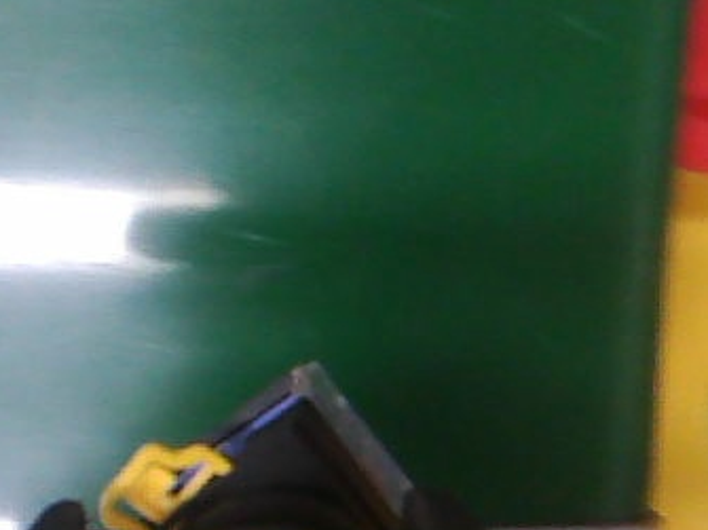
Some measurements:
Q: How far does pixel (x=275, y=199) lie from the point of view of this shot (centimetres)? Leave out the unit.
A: 23.4
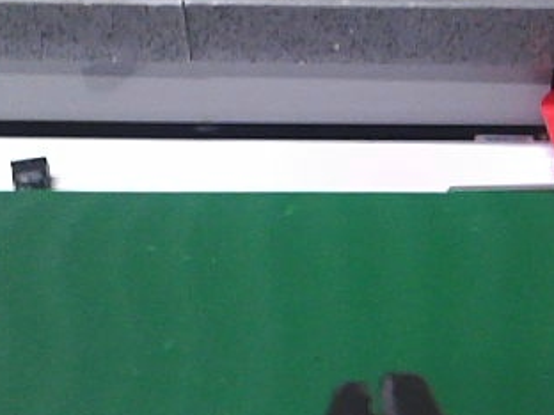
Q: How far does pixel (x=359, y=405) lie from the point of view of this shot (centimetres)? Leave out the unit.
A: 10.3
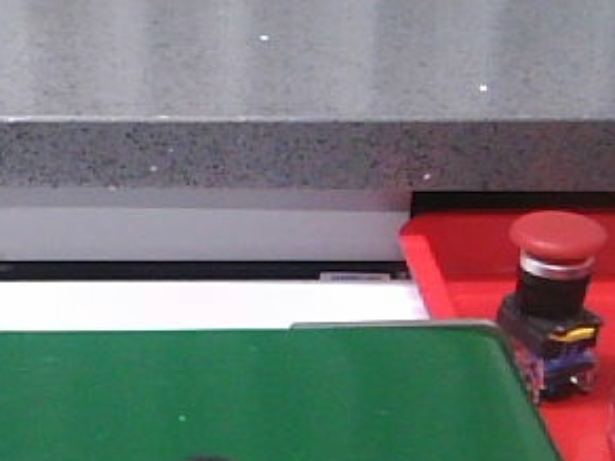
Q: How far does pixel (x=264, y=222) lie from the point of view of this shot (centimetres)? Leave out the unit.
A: 56.3
